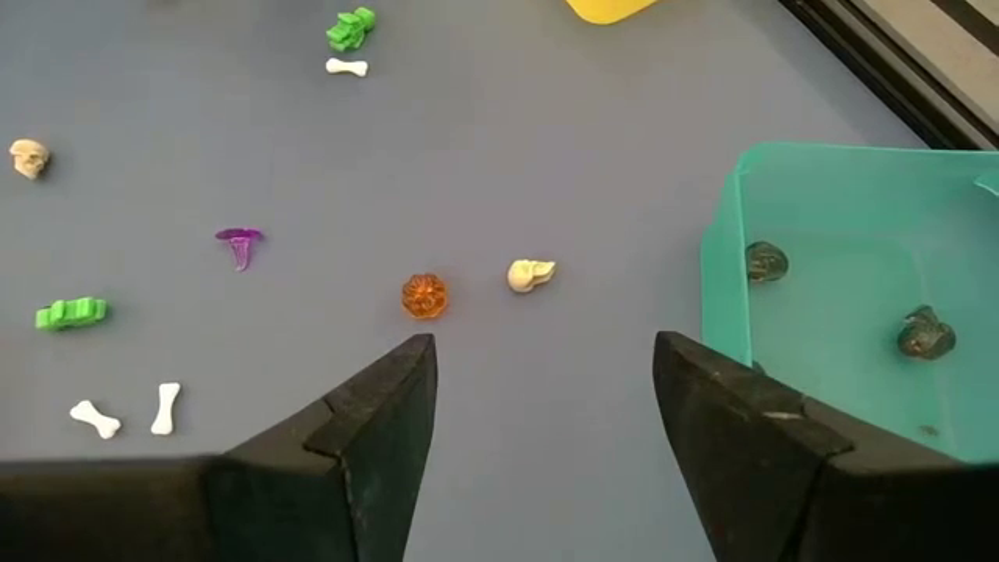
**If the orange bead-like trinket is tapped gently on its right side as the camera sees it, so it shifts a bit, are the beige skull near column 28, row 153 and the orange bead-like trinket closer together or further apart afterwards?**
closer together

**If a tape measure were stretched from the orange bead-like trinket to the beige skull, which way would it unroll in the image, right or left?**
left

**As a diptych made by cutting this image in two, which panel omits the part of the teal basket near column 879, row 217, left or right?**
left

**Zoomed in at the top of this image and scrolling down, which of the beige skull or the orange bead-like trinket comes into view first?**
the beige skull

